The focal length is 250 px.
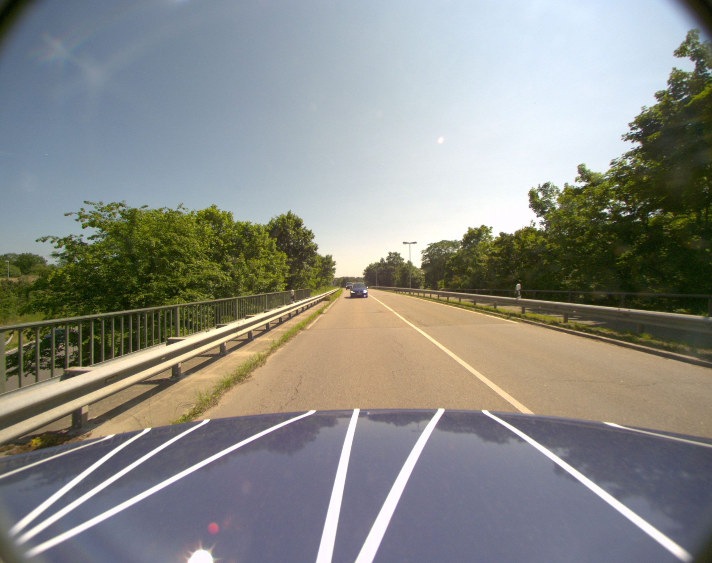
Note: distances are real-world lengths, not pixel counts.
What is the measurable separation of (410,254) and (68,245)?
2748 cm

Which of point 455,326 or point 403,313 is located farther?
point 403,313

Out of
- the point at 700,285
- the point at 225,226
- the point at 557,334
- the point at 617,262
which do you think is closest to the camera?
the point at 557,334

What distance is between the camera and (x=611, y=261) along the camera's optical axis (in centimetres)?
1078

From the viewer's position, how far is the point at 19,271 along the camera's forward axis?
46.4m

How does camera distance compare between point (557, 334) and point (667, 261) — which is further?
point (667, 261)

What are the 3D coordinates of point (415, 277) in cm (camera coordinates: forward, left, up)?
(4881, -1131, 132)

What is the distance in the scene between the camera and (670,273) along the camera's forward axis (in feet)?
31.8

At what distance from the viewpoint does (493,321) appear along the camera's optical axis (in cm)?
1028

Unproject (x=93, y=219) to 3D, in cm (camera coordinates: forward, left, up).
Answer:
(1004, 1060, 259)

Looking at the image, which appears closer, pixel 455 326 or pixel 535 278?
pixel 455 326

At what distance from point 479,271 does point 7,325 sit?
6718 centimetres

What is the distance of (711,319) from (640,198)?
5.88m

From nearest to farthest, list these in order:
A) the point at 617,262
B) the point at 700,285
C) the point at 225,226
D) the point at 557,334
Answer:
the point at 557,334, the point at 700,285, the point at 617,262, the point at 225,226

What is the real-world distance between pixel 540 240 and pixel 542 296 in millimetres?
9592

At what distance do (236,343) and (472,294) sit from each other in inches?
945

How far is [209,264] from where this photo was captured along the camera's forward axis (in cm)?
1402

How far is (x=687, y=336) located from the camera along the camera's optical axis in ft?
15.2

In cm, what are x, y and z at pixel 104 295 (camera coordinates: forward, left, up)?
(970, 983, -45)

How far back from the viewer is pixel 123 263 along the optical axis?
35.2 feet

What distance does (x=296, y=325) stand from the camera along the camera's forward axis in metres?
9.53

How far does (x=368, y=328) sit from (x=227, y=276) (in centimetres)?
854

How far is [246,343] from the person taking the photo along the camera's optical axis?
254 inches
